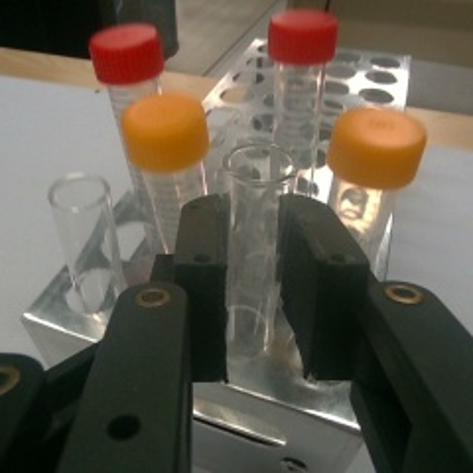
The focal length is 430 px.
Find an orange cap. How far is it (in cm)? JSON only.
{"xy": [377, 142], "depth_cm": 9.3}
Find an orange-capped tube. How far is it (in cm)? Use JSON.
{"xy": [162, 121], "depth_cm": 10.0}
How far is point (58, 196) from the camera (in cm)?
10.9
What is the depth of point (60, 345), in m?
0.130
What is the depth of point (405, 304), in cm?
7.3
